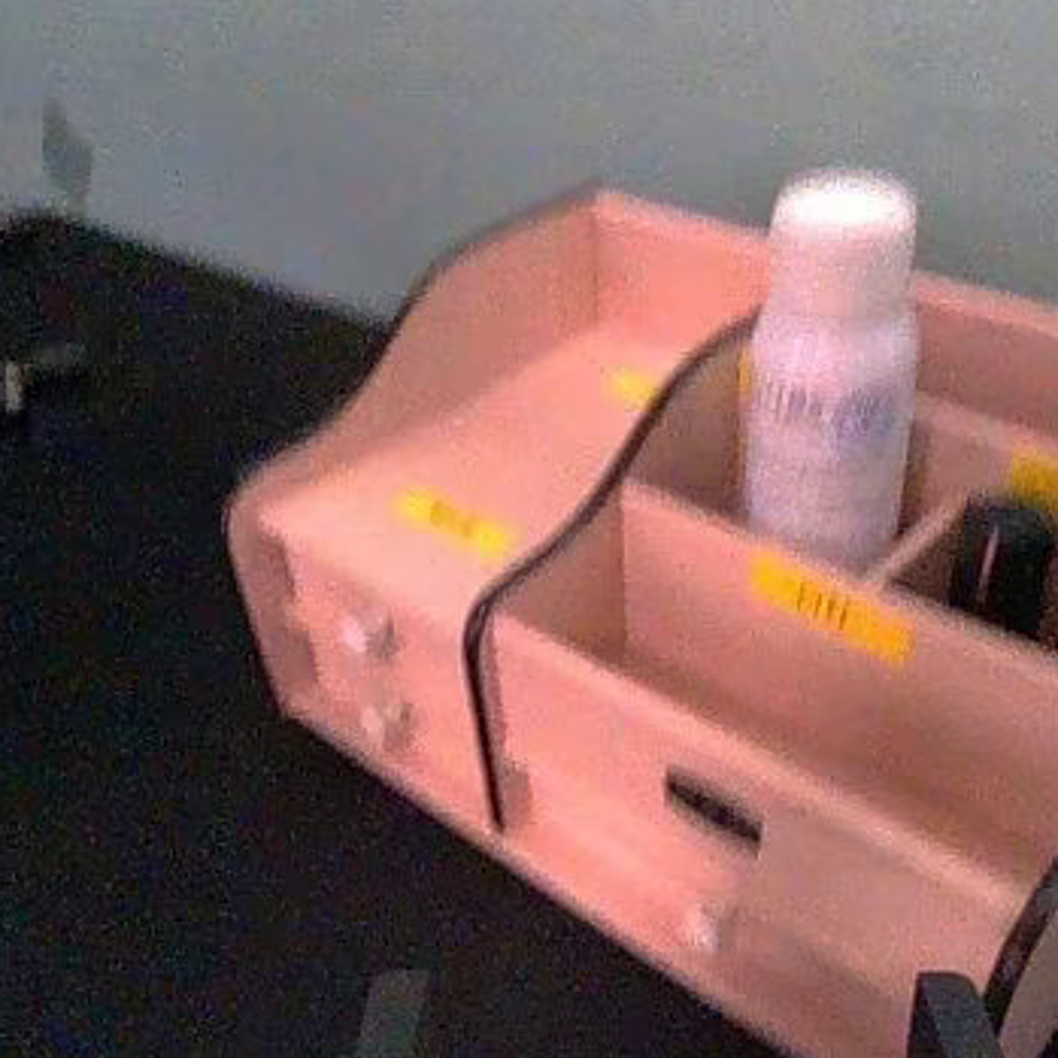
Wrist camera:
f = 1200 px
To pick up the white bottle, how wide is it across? about 4.1 centimeters
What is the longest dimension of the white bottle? about 9.8 centimeters
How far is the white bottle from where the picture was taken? about 30.1 centimeters
